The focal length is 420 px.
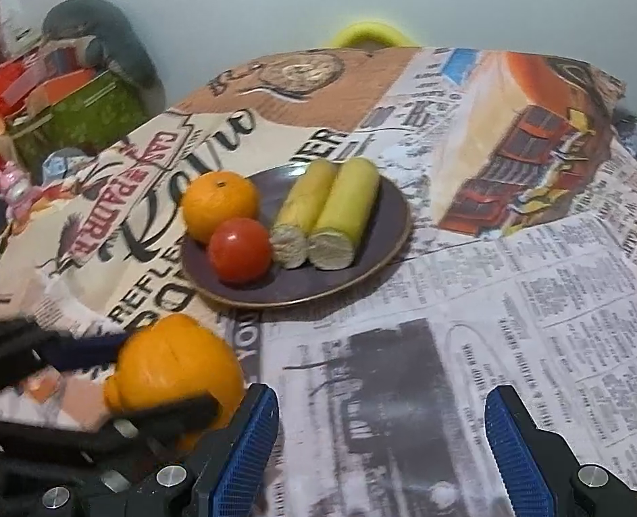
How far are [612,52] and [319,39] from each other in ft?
3.248

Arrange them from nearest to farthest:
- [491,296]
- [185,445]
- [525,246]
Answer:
[185,445] < [491,296] < [525,246]

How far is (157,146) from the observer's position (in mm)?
558

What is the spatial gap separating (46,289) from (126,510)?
366 millimetres

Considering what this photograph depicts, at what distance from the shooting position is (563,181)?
347 mm

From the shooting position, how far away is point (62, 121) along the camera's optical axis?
50.44 inches

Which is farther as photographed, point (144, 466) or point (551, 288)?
point (551, 288)

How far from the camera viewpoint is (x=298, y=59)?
2.147ft

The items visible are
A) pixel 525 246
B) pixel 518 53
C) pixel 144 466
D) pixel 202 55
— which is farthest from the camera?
pixel 202 55

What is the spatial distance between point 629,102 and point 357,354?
1.451 m

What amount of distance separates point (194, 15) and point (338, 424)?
5.201ft

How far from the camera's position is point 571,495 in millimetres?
59

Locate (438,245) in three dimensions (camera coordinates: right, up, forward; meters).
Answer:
(0.092, 0.011, 0.314)

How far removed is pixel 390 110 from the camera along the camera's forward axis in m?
0.508

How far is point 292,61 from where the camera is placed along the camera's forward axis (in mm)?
646

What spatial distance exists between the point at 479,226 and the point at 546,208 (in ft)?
0.217

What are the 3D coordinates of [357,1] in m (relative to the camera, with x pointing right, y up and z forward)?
(0.095, 0.848, 1.187)

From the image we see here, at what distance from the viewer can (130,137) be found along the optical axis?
551 millimetres

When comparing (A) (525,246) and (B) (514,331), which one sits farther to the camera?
(A) (525,246)

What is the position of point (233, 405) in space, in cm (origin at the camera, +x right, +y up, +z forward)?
(-4.0, -6.6, 18.0)

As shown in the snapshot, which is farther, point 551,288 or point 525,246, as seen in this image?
point 525,246

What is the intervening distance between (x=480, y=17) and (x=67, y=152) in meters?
1.206

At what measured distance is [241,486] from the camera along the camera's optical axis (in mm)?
80
